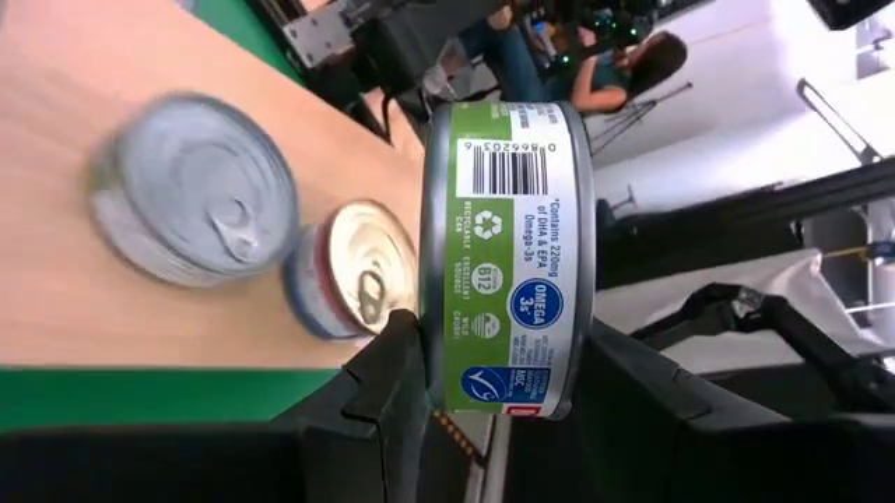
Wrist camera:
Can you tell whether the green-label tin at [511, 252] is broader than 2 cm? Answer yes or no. yes
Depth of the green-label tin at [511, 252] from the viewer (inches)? 3.4
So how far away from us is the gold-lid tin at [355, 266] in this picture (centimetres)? 26.6
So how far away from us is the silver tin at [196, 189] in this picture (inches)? 7.7
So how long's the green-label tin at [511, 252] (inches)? 2.6
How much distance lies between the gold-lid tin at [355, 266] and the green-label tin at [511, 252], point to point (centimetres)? 19.2
